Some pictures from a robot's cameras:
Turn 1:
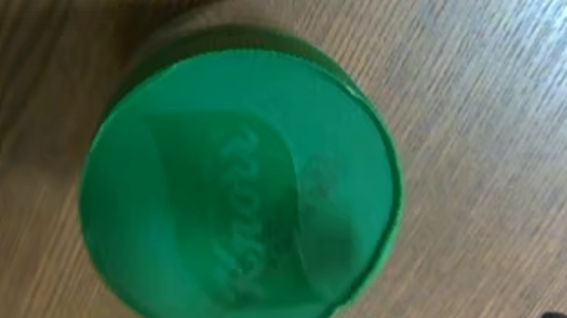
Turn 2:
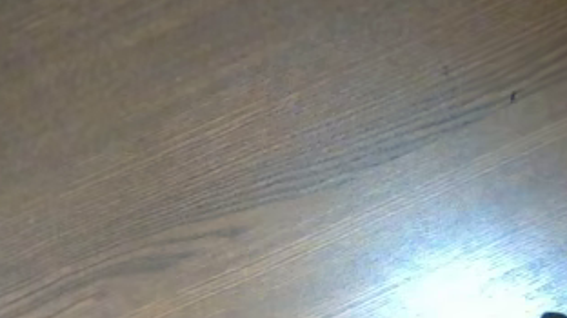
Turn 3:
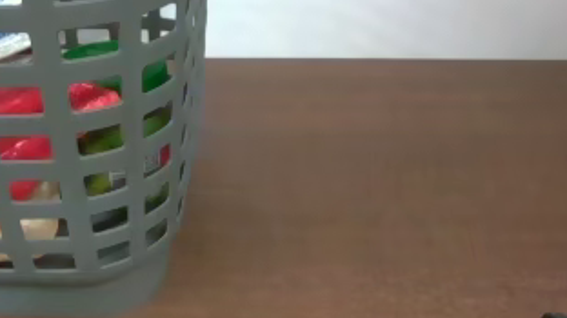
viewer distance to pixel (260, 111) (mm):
511
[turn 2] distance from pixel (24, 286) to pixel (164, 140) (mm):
126
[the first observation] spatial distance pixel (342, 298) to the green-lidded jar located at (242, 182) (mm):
35
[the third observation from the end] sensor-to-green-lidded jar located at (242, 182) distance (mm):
117
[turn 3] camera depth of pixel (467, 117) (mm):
513
